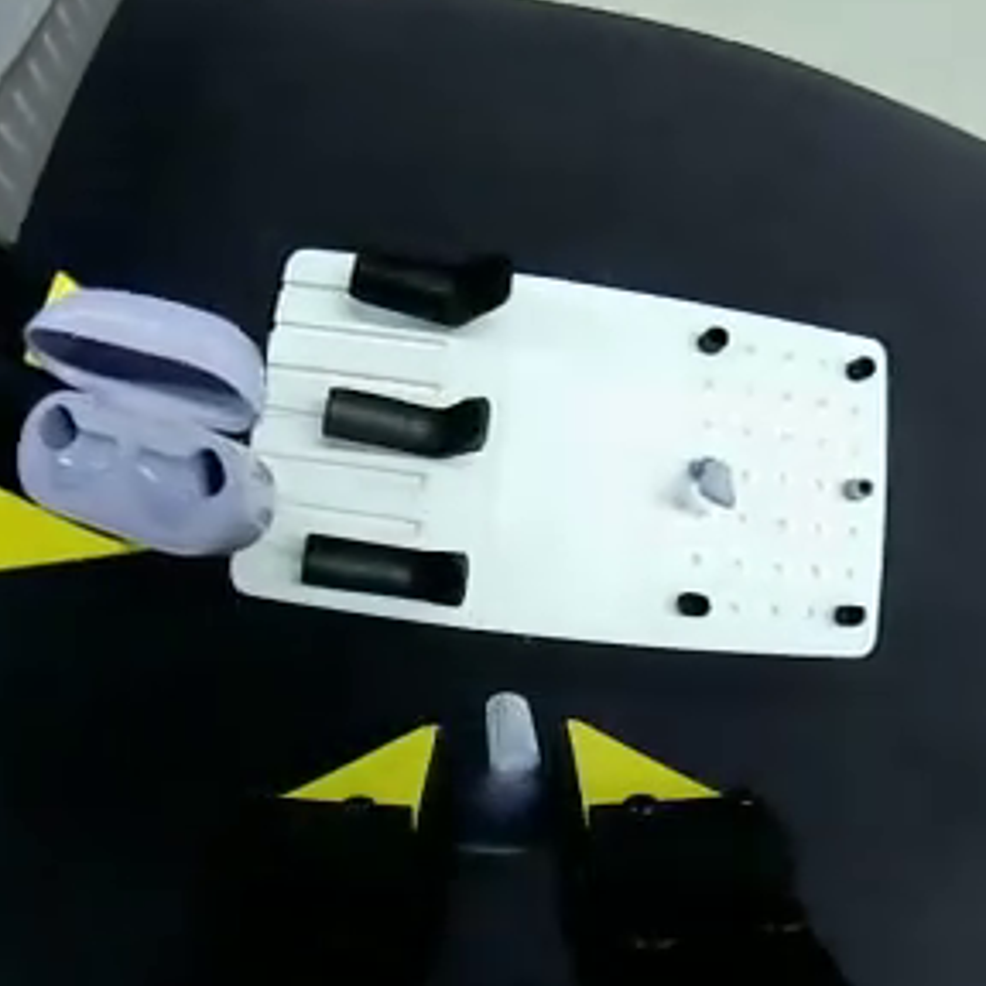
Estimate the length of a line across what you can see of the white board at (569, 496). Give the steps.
True size: about 15.6 cm
Opposite edges: (551, 636), (597, 290)
Apparent size = sqrt((597 - 551)^2 + (636 - 290)^2) = 349 px
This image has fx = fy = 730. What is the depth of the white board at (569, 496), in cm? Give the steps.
Distance from the camera = focal length * true size / apparent size = 730 * 15.6 / 349 = 32.6 cm
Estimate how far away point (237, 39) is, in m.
0.332
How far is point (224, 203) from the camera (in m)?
0.316
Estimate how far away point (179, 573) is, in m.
0.289
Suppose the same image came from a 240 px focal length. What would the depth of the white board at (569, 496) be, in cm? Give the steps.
Distance from the camera = focal length * true size / apparent size = 240 * 15.6 / 349 = 10.7 cm
